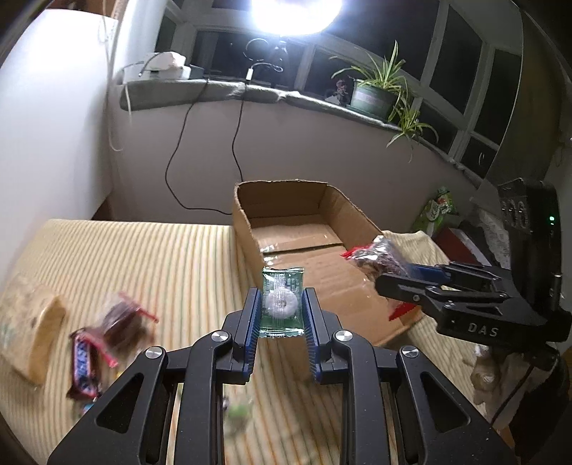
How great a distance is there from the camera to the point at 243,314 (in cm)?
9.5

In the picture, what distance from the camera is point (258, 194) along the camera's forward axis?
12.52 inches

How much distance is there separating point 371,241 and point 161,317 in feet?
0.915

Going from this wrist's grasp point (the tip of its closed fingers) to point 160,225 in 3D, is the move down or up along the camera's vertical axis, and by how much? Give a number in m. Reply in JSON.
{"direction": "up", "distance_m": 0.052}

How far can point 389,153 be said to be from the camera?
62.0 centimetres

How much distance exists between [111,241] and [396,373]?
324 millimetres

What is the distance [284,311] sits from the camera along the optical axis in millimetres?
117

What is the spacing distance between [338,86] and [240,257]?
1.217 meters

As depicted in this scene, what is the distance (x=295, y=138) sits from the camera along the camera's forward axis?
54.5cm

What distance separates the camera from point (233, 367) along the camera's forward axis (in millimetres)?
66

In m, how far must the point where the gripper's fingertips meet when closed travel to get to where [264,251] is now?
0.157

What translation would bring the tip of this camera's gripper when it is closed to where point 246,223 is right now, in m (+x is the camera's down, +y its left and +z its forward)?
(-0.050, 0.038, 0.101)

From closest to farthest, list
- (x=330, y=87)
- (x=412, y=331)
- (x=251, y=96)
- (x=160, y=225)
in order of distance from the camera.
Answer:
(x=412, y=331) < (x=160, y=225) < (x=251, y=96) < (x=330, y=87)

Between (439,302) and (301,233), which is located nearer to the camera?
(439,302)

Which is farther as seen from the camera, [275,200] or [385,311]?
[275,200]

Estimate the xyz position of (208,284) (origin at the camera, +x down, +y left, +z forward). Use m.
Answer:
(0.053, 0.082, 0.232)

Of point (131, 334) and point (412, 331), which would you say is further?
point (412, 331)

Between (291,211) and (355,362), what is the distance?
0.311m

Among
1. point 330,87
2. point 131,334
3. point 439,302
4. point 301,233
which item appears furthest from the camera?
point 330,87

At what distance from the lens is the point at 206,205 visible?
2.002 feet

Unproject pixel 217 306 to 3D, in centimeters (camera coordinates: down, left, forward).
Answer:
(7.1, 6.7, 21.5)

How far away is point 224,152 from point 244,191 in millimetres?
285

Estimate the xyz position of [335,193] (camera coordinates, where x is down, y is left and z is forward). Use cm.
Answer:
(-7.3, -8.8, 35.1)

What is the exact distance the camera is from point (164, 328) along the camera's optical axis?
0.177m

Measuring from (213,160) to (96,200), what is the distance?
35.1 cm

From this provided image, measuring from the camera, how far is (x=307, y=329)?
9.2 cm

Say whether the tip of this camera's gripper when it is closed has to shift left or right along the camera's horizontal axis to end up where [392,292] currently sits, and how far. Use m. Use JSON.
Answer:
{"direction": "right", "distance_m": 0.085}
